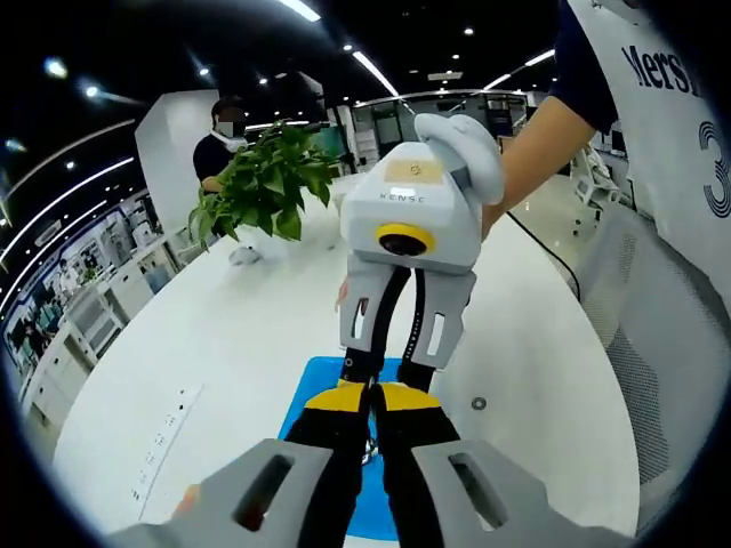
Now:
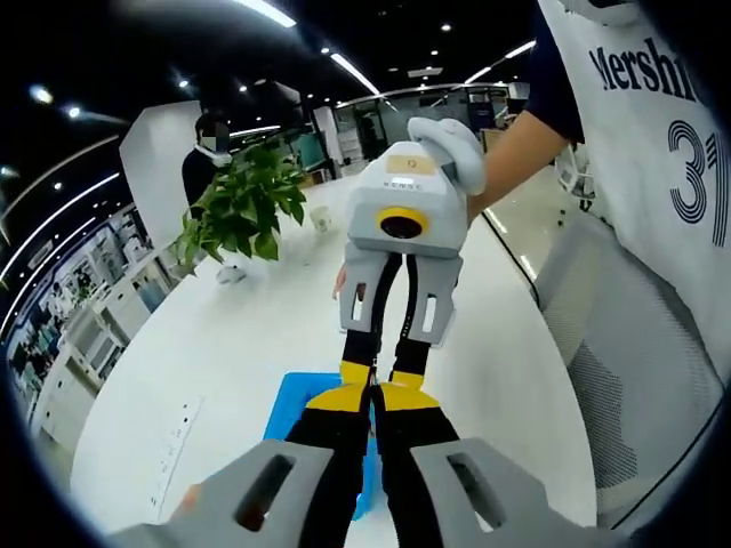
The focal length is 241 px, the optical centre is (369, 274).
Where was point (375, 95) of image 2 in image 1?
[394, 96]
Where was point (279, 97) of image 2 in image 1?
[302, 88]
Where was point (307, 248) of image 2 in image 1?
[332, 231]
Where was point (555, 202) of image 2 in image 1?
[571, 214]
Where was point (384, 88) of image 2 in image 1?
[403, 90]
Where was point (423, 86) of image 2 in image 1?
[442, 90]
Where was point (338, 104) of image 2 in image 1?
[357, 104]
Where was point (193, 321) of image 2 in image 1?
[200, 302]
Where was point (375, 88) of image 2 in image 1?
[394, 89]
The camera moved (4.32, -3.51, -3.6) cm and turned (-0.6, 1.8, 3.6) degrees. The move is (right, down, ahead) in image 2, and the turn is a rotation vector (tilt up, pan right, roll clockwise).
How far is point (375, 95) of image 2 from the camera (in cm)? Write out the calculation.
Match in image 1: (394, 96)
Lens distortion: too large to triangulate
Estimated depth ~ 471.6 cm
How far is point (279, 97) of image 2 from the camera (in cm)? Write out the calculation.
Match in image 1: (302, 88)
Lens distortion: too large to triangulate
Estimated depth ~ 131.3 cm
